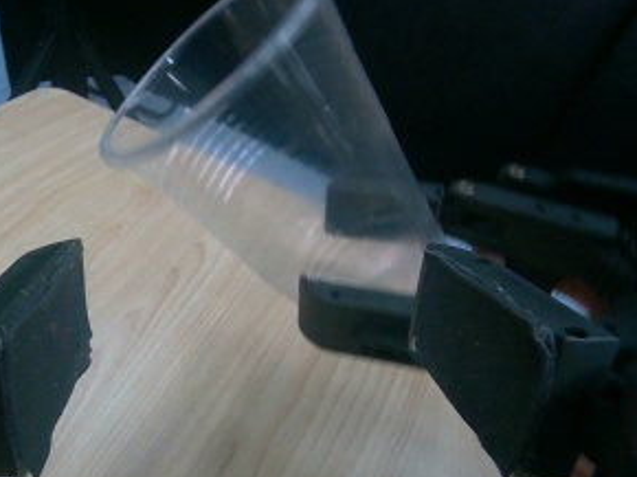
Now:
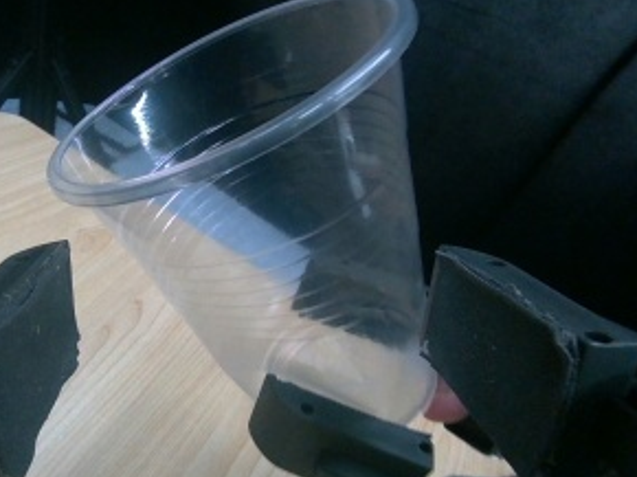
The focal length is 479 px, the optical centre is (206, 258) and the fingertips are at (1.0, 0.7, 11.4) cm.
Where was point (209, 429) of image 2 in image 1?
[284, 348]
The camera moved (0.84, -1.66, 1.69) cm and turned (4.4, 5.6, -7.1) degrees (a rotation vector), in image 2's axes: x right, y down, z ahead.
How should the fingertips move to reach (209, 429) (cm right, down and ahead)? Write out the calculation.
Match in image 1: (284, 348)
Lens distortion: small
With the camera's turn undone = (284, 348) rotated by (-4.4, -5.6, 7.1) degrees = (224, 392)
Disparity in y = 392 - 429 = -37 px
Pixels from centre = 392 - 258 = 134 px
Depth = (focal length · move down - pixels from centre · move ahead) / disparity = (479 · (-1.66) - 134 · 1.69) / (-37) = (-795.14 - 226.46) / (-37) = -1021.6 / (-37) = 27.6 cm
Right of the camera = (x - centre x) · depth / focal length = (209 - 206) · 27.6 / 479 = 0.2 cm
Down from the camera = (y - centre y) · depth / focal length = (429 - 258) · 27.6 / 479 = 9.9 cm
From the fingertips = (right, down, depth) - fingertips = (0.2, 9.9, 27.6) - (1.0, 0.7, 11.4) = (-0.8, 9.2, 16.2) cm
Is that point where the fingertips would close? no
